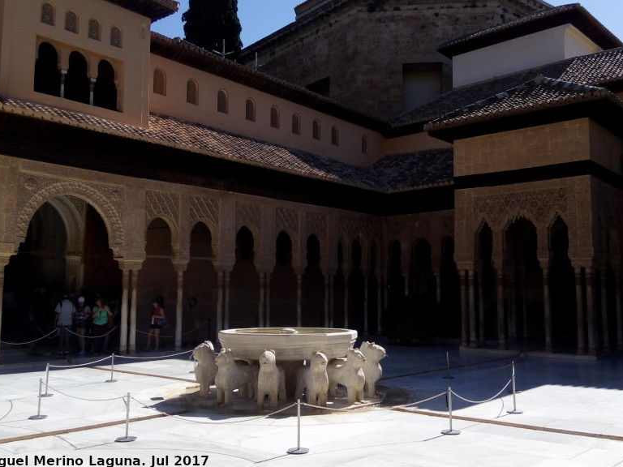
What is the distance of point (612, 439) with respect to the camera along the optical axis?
6242 millimetres

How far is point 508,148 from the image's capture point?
15.5 m

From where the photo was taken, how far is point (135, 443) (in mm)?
5995

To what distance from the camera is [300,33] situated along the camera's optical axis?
31661mm

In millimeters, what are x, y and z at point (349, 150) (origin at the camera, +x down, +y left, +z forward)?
(-3073, -1395, 23210)

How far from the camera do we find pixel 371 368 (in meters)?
8.67

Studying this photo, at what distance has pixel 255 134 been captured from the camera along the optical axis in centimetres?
1961

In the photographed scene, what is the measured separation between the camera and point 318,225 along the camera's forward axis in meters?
19.3

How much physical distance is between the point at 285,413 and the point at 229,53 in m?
25.2

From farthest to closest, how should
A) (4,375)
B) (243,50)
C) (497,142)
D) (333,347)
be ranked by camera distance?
(243,50) → (497,142) → (4,375) → (333,347)

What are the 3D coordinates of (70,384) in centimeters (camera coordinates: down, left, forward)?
(239, 381, 995)

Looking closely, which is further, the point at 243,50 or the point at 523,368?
the point at 243,50

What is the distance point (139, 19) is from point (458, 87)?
13.6 meters

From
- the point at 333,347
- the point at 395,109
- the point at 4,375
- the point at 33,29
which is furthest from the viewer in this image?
the point at 395,109

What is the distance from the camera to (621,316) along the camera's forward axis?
16385mm

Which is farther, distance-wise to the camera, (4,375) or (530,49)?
(530,49)

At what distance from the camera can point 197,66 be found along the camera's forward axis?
17850 mm

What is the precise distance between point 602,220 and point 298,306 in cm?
866

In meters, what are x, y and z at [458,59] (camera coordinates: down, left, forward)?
(-6.95, -5.89, 25.07)

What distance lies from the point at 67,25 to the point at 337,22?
17742 mm

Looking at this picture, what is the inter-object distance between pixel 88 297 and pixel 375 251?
9525mm

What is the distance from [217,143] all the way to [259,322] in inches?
206

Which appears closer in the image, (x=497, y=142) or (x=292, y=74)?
(x=497, y=142)
